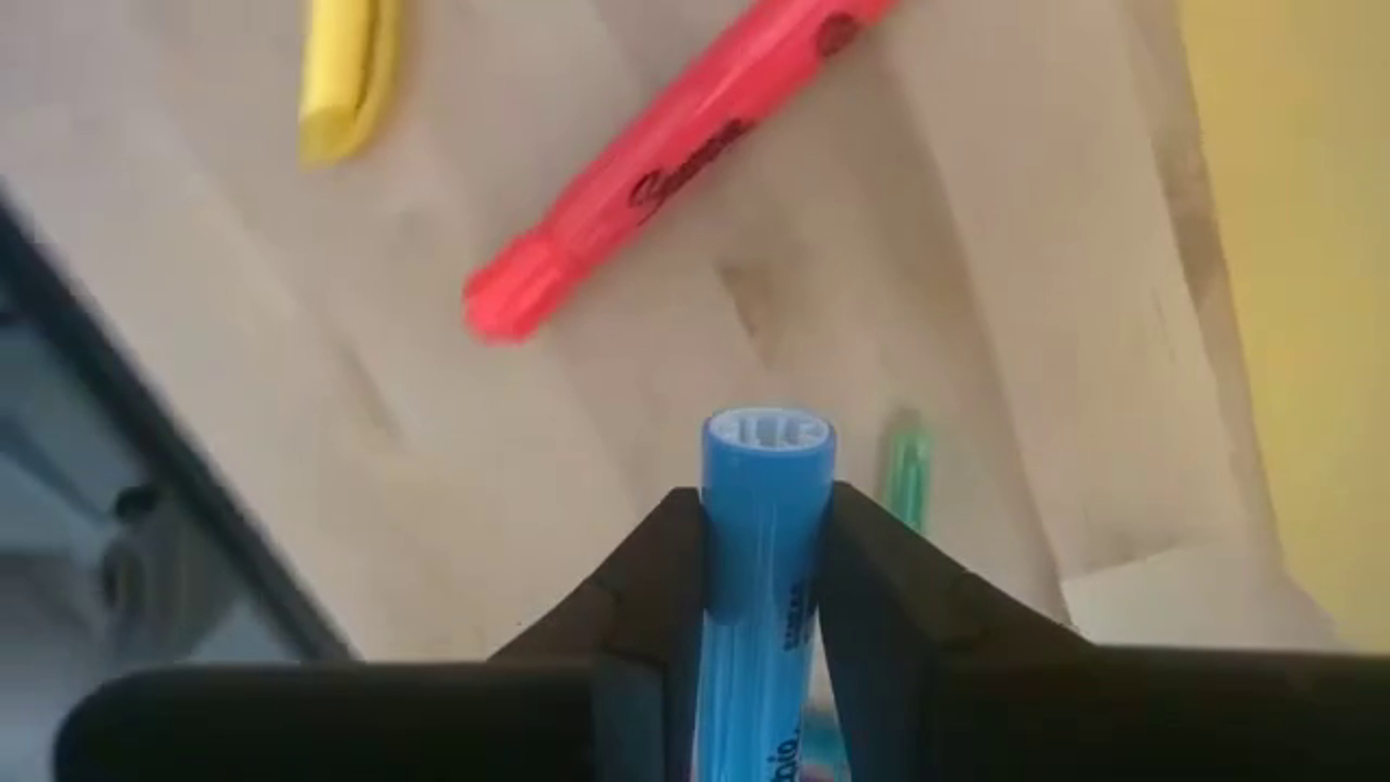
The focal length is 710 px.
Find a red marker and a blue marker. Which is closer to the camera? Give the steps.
Red marker: pixel (761, 64), depth ≈ 13.0 cm
Blue marker: pixel (769, 444), depth ≈ 9.3 cm
Comparison: 9.3 < 13.0
Closer: blue marker
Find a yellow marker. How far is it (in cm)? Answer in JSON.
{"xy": [350, 64], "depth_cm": 14.3}
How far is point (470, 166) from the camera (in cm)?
15.8
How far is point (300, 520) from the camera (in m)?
0.197
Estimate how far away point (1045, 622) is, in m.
0.066
